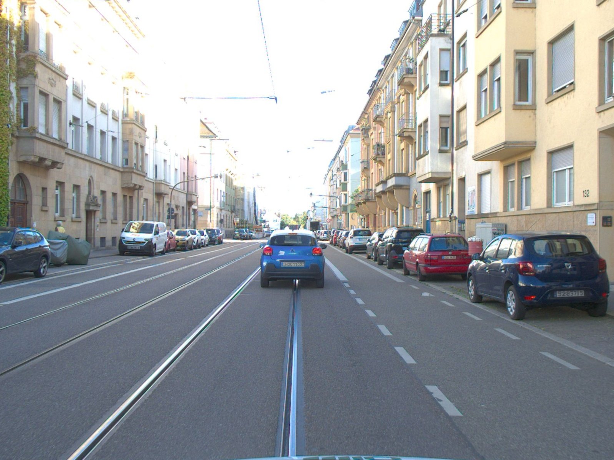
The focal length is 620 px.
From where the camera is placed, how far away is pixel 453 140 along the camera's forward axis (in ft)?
100

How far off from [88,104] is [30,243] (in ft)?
59.3

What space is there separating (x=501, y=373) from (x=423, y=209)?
3201cm

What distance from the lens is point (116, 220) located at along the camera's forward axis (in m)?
42.2

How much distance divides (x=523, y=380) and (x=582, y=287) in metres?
4.76

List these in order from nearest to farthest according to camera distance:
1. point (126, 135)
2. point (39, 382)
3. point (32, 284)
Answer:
point (39, 382), point (32, 284), point (126, 135)

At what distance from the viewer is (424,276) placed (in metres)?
19.4

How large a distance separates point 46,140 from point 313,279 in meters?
17.9

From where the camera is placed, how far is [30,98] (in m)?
27.5

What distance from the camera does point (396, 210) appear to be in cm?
4850

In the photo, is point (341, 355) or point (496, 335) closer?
point (341, 355)

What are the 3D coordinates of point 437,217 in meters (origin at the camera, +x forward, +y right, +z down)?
(34.14, 7.21, -0.66)

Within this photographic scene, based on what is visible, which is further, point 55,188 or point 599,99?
point 55,188

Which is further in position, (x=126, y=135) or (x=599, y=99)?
(x=126, y=135)

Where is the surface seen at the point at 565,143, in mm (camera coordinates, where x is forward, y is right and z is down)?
(17738, 7479, -2392)

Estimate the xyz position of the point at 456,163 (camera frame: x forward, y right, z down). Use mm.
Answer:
(30064, 7316, -3077)

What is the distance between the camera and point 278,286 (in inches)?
656

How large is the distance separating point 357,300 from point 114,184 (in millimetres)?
31566

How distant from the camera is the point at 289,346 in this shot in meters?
8.22

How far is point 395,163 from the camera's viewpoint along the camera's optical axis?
160ft

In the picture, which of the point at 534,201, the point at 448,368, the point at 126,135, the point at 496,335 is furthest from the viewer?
the point at 126,135

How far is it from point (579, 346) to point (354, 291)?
7.46 m

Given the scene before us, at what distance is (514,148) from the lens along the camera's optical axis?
1993cm
